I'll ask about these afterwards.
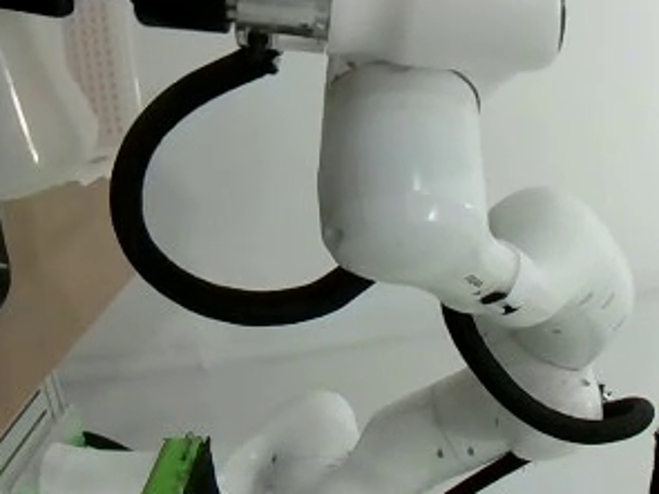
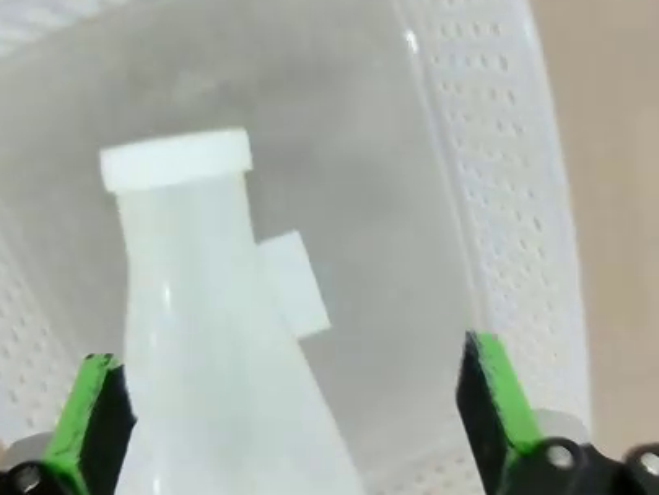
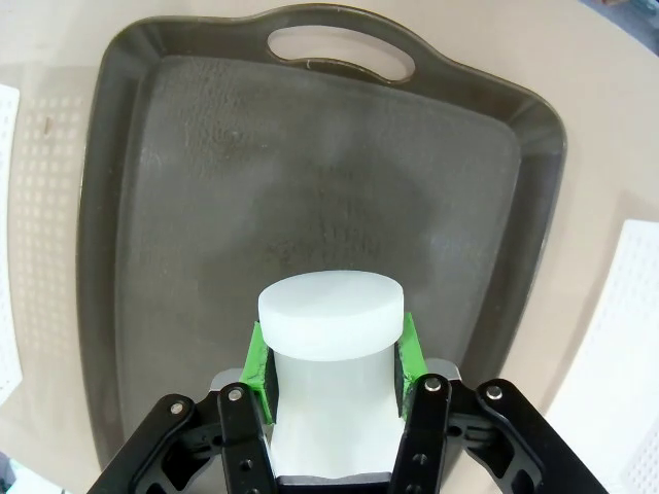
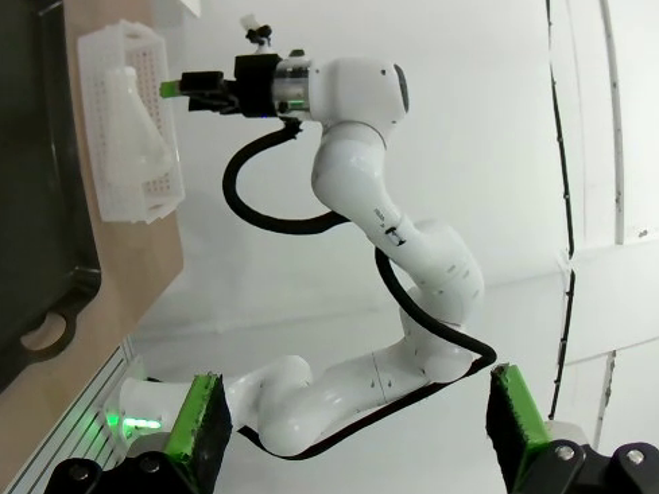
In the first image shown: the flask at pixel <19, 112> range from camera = 0.44 meters.
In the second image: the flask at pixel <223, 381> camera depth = 0.20 meters.
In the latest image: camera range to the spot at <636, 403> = 1.78 meters.
